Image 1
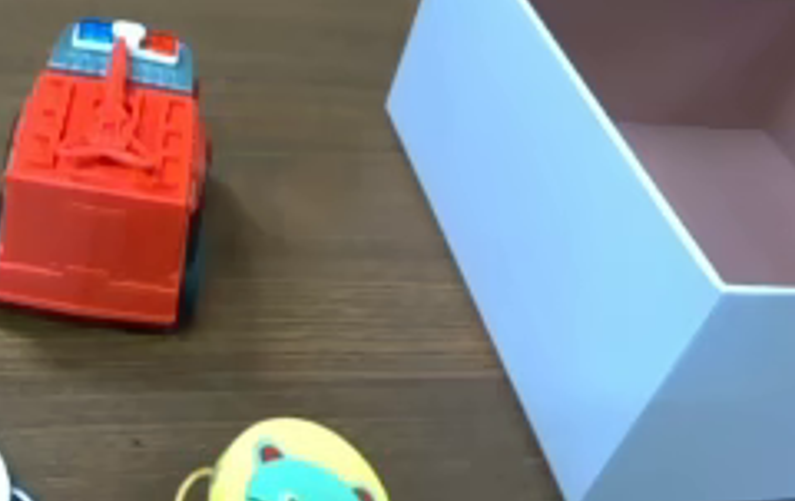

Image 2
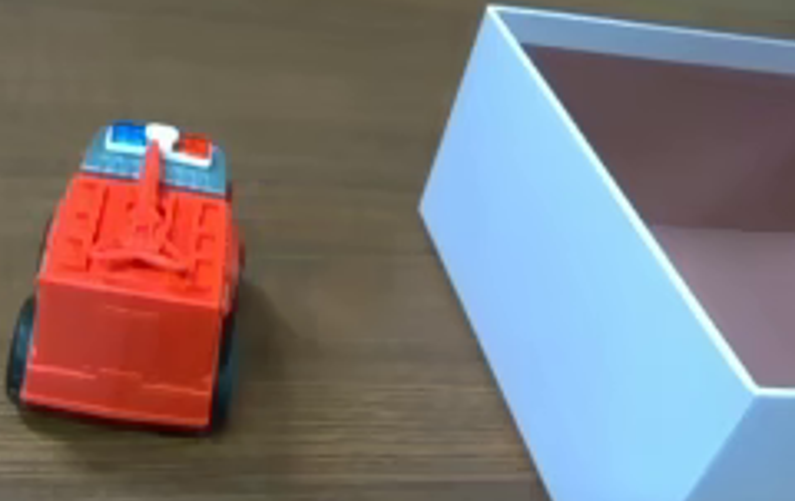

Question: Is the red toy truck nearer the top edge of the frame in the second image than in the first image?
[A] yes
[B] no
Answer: B

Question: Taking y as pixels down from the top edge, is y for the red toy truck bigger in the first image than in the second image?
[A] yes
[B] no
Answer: B

